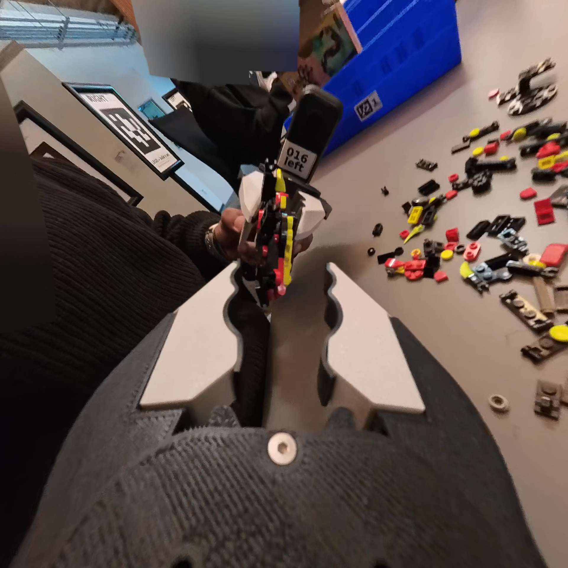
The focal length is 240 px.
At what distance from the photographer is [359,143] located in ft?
1.410

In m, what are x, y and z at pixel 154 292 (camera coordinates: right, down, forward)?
(-0.131, 0.008, 0.241)

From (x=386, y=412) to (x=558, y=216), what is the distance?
0.652 ft

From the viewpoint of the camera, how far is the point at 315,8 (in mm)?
425

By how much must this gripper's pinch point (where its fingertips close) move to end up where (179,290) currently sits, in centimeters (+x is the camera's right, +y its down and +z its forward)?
(-11.3, 2.2, 10.6)

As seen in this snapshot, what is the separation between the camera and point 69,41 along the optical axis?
3177mm

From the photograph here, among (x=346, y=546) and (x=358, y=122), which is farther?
(x=358, y=122)

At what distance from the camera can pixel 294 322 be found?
0.272m

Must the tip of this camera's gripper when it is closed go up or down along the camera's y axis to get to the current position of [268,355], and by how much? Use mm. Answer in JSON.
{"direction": "down", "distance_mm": 95}

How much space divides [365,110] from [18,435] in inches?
22.48

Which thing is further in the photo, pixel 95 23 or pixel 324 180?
pixel 95 23

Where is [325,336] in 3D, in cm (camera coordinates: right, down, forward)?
(4.0, 5.1, 23.2)

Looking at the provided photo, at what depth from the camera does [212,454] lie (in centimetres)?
4.9

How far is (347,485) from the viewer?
4.5cm

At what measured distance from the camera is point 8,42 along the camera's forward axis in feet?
8.533

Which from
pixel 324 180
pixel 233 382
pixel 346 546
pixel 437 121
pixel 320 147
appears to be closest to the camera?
pixel 346 546

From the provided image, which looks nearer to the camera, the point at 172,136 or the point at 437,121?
the point at 437,121

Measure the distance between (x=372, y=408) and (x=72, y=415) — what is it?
19.5cm

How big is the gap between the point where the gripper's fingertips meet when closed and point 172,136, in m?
0.967

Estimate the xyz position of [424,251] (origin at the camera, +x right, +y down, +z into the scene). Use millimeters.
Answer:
(123, -29, 208)

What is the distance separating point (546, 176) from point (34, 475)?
385mm

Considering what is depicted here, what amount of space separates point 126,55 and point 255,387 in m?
5.811

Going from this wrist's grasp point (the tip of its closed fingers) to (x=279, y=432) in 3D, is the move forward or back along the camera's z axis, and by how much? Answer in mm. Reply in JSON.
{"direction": "back", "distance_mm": 100}

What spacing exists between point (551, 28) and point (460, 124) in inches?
5.39

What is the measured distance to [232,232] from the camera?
263 millimetres

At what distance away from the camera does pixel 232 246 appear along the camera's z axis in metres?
0.290

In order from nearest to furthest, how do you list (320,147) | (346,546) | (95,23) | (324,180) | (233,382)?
(346,546) → (233,382) → (320,147) → (324,180) → (95,23)
